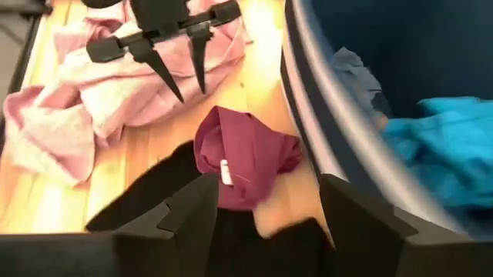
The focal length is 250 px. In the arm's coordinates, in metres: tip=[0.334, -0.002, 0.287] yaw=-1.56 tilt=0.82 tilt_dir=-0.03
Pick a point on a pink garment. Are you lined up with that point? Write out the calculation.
Pink garment: pixel (67, 115)
Where the gripper would land if it went straight down: (246, 237)
Error right in the picture ≈ -0.269 m
Error up in the picture ≈ 0.163 m
Picture right, in the arm's axes = (cos(yaw), sin(yaw)) = (cos(-1.56), sin(-1.56)) = (0.011, -1.000)
Picture up, in the arm's axes = (-sin(yaw), cos(yaw)) = (1.000, 0.011)
Move = error right × picture right + error up × picture up = -0.269 × (0.011, -1.000) + 0.163 × (1.000, 0.011) = (0.160, 0.271) m
Goal = tip + move = (0.334, -0.002) + (0.160, 0.271) = (0.494, 0.269) m
Distance to move = √(0.160² + 0.271²) = 0.315 m
Lined up (within 0.02 m)? 0.315 ≥ 0.02, so no
